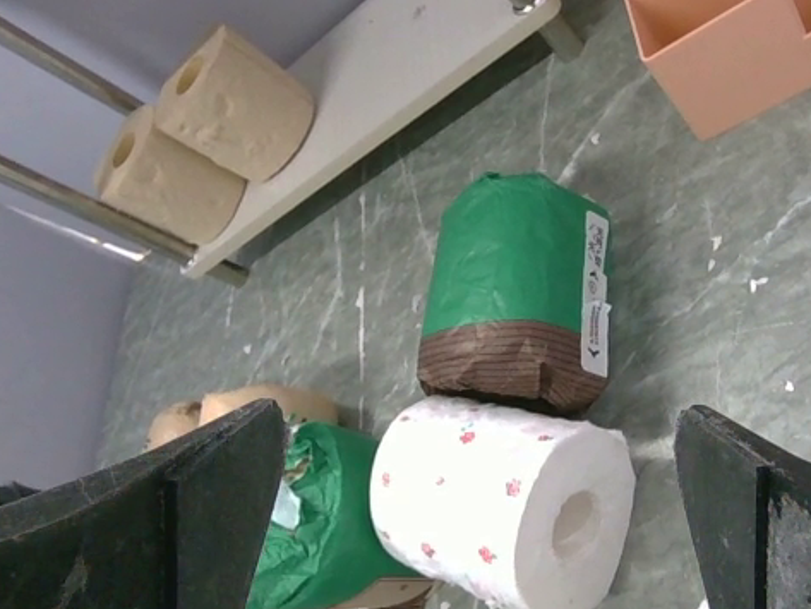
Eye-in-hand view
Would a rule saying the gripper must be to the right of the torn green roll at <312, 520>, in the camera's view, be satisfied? yes
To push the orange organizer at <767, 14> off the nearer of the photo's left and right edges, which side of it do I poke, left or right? left
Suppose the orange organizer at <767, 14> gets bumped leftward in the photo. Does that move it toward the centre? yes
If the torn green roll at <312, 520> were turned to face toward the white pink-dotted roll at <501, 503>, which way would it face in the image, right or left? right
